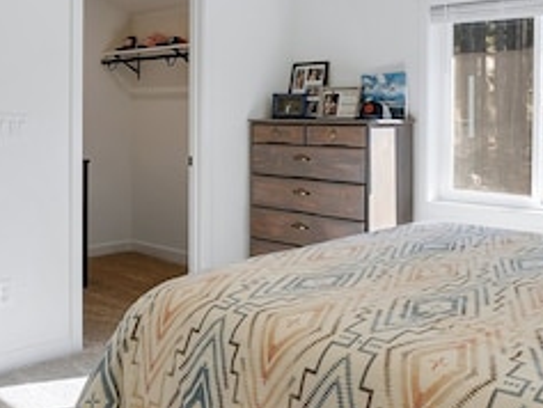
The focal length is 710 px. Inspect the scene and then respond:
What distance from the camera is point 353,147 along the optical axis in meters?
3.71

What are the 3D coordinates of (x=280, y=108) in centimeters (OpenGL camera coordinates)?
(6, 59, -428)

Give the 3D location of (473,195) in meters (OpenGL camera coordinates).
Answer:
(1.11, 0.05, -3.85)

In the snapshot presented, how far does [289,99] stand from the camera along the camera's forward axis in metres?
4.24

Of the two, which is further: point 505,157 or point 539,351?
point 505,157

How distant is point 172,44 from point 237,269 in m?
3.38

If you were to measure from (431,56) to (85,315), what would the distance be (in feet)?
8.09

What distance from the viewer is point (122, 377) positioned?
1.90m

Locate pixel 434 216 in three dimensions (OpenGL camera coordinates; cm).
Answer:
(92, -6, -397)

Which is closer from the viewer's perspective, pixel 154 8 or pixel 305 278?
pixel 305 278

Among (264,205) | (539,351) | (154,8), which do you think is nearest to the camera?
(539,351)

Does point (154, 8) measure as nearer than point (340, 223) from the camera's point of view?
No

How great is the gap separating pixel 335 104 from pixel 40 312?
6.24 ft

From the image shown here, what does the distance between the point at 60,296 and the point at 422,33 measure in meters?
2.33

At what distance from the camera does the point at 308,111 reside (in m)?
4.17

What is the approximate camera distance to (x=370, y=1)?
4042mm

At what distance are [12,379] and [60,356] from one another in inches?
12.6

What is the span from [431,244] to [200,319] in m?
0.97

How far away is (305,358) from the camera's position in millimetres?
1495

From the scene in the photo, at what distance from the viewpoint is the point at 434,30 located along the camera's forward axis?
381 cm

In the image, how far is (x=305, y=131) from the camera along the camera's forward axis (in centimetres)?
397

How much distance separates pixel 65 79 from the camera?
3482mm

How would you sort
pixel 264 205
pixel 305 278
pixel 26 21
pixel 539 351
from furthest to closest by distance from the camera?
pixel 264 205 → pixel 26 21 → pixel 305 278 → pixel 539 351
